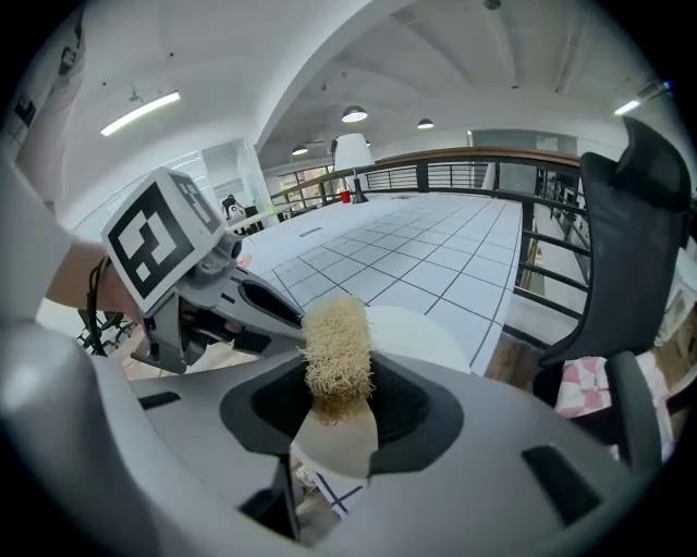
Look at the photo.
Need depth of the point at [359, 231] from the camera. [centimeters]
Around 47 centimeters.

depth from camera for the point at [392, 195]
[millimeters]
941 millimeters from the camera.

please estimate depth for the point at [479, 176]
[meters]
4.17 meters.

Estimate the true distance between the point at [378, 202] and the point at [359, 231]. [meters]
~0.42 meters

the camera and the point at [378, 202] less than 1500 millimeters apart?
yes

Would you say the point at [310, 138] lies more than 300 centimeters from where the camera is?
yes

